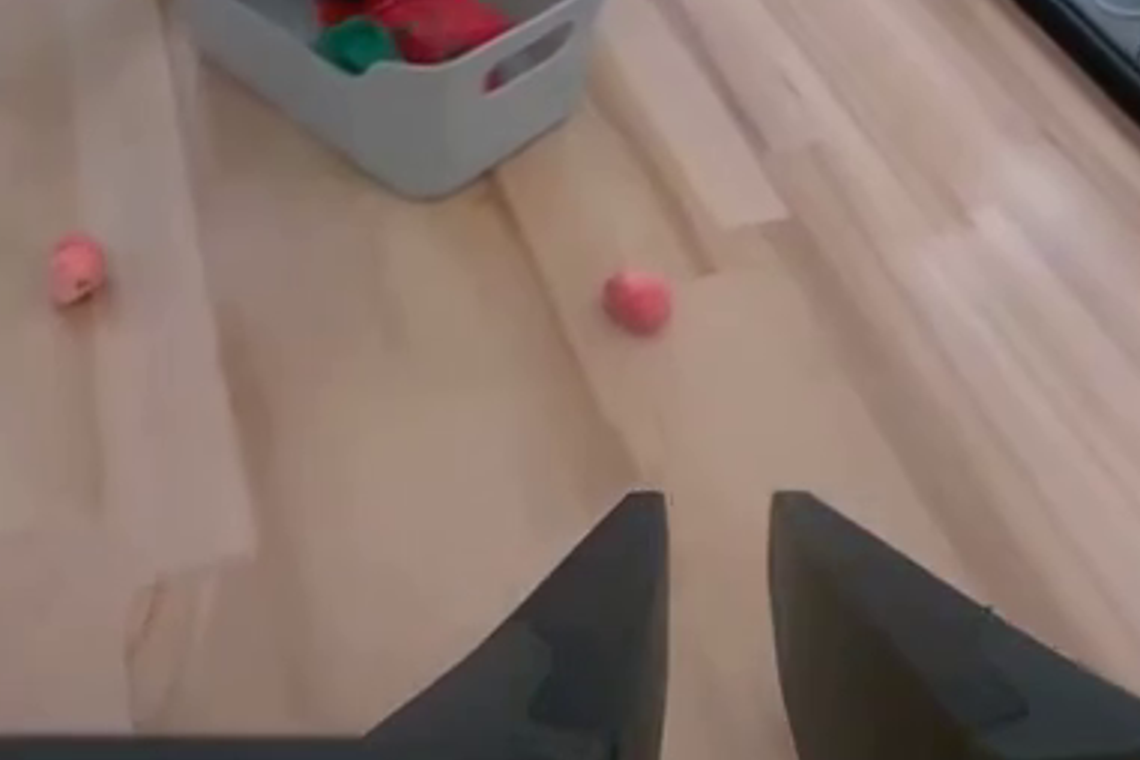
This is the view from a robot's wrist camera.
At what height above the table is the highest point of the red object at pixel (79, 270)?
about 0.021m
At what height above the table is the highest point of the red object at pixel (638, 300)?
about 0.019m
